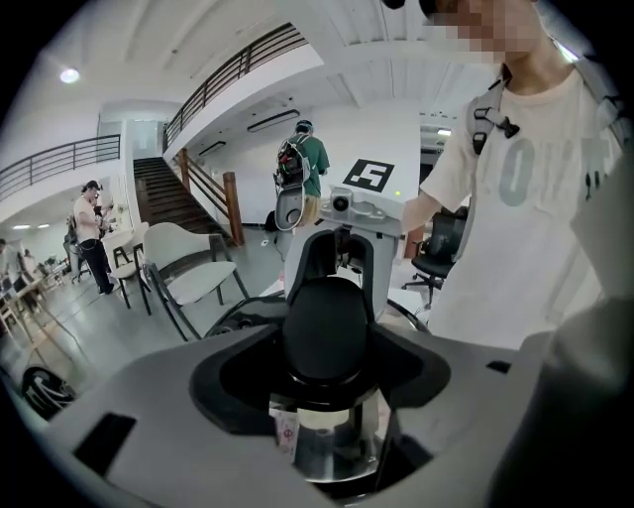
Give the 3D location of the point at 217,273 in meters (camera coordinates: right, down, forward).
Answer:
(-0.610, 0.122, 0.782)

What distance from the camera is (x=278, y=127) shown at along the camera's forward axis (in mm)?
2600

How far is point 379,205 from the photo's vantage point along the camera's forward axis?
0.157 metres

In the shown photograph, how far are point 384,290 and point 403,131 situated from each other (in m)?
3.043

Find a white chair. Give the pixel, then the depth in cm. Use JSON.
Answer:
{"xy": [182, 262], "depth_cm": 181.6}

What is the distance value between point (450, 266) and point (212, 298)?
8.415 feet

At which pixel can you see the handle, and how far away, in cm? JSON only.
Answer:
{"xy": [326, 332], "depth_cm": 8.4}

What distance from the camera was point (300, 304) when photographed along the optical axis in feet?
0.347

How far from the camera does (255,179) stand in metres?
3.295

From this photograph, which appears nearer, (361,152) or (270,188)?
(361,152)

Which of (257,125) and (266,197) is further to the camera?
(266,197)

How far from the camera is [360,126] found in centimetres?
213.1

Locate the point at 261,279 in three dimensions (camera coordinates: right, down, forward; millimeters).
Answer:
(-678, 303, 1631)

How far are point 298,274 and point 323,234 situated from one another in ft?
0.175

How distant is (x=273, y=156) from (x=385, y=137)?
7.581ft

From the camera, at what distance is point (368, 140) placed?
2189 mm

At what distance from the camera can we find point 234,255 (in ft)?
7.204

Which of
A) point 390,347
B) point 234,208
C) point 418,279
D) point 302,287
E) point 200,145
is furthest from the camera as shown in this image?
point 200,145

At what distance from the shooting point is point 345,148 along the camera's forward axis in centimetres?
238.1
